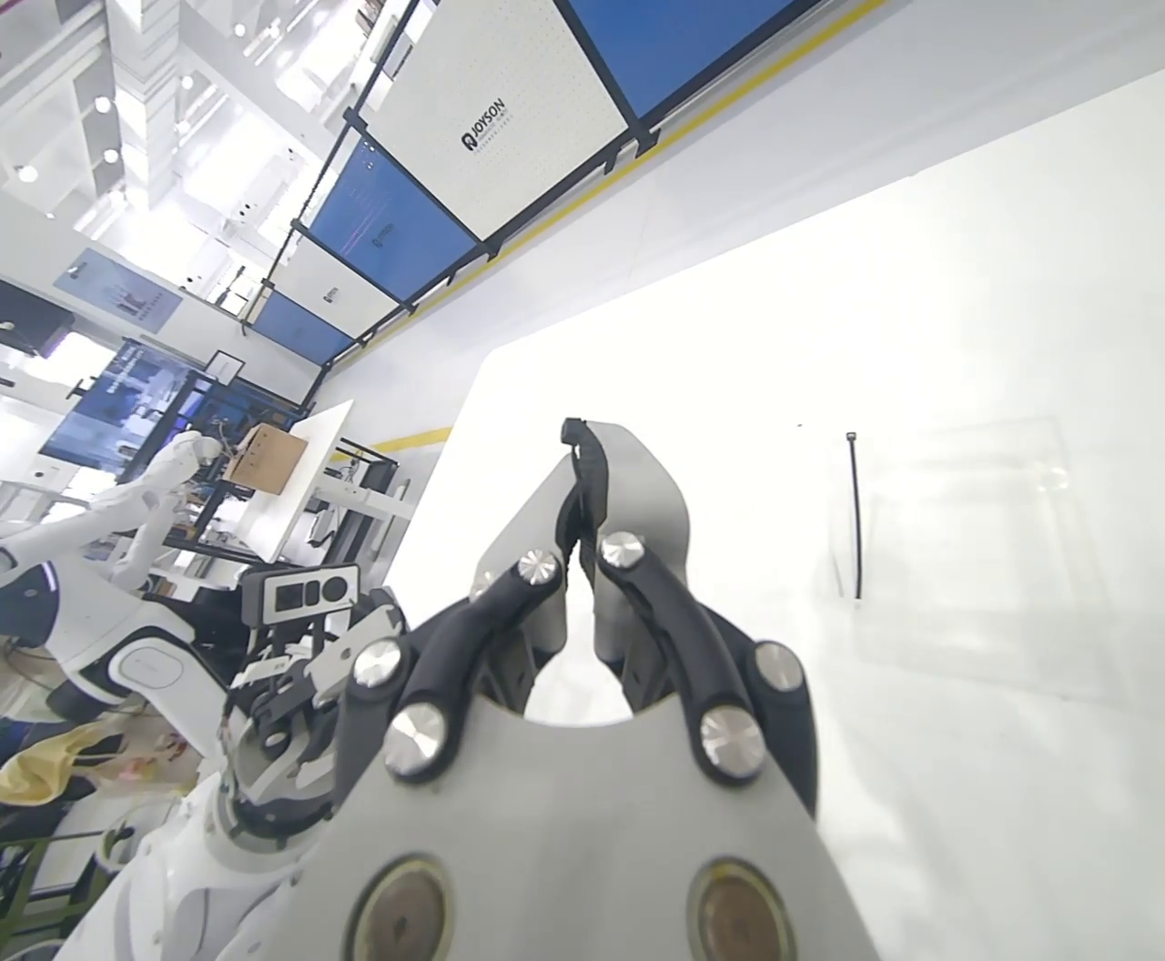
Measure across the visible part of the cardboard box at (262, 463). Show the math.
Actual size ≈ 23.5 cm
Endpoints: (250, 487), (280, 430)
Size in pixels = √((280 − 250)² + (487 − 430)²) = 64 px
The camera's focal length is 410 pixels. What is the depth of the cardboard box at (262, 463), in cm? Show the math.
Depth = focal length × actual size ÷ size in pixels = 410 × 23.5 ÷ 64 = 150.5 cm
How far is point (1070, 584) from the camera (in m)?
0.184
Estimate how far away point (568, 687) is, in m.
0.334
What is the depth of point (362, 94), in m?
2.303
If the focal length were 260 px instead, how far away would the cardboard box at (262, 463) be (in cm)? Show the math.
Depth = focal length × actual size ÷ size in pixels = 260 × 23.5 ÷ 64 = 95.5 cm
